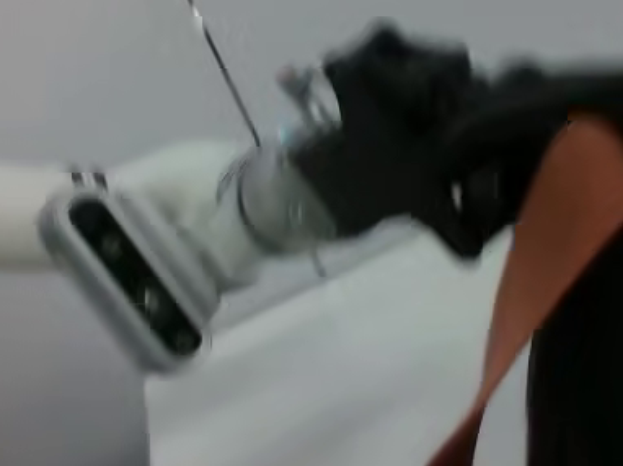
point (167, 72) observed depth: 850 mm
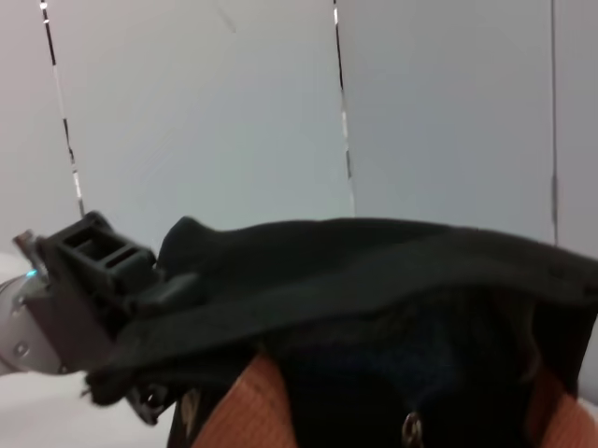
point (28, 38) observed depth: 704 mm
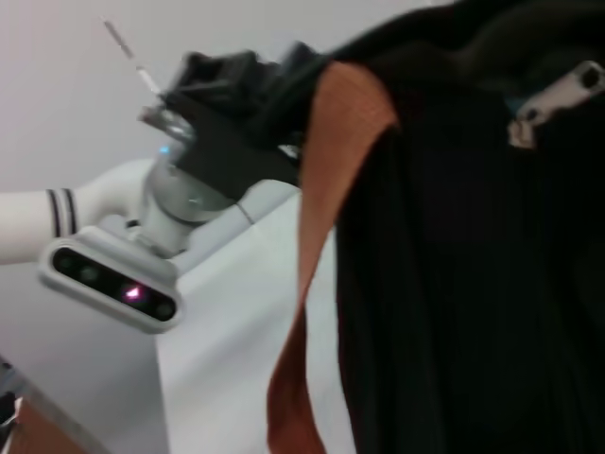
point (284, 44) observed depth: 812 mm
